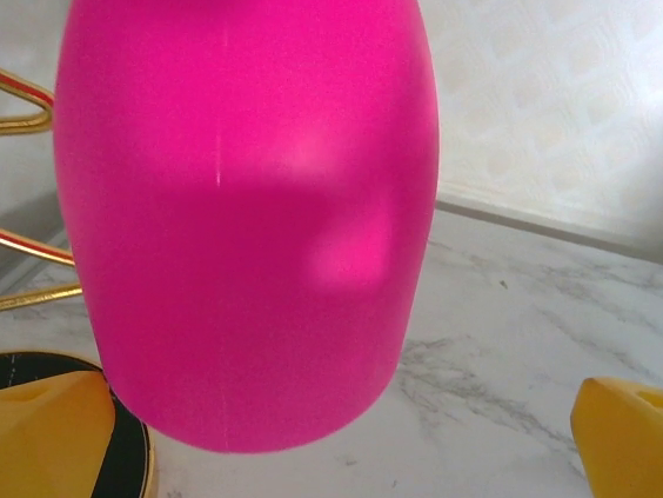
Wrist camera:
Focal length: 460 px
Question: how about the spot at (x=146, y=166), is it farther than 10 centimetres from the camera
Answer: no

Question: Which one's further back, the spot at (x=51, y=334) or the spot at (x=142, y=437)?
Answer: the spot at (x=51, y=334)

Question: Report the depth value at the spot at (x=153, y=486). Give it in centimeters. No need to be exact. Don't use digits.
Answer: twenty-one centimetres

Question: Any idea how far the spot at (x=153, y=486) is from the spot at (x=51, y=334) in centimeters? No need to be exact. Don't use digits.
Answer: thirteen centimetres

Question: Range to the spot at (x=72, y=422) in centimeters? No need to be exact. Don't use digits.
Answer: eight centimetres

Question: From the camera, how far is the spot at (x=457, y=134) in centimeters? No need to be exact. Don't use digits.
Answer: forty-three centimetres

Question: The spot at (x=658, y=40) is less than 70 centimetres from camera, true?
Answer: yes

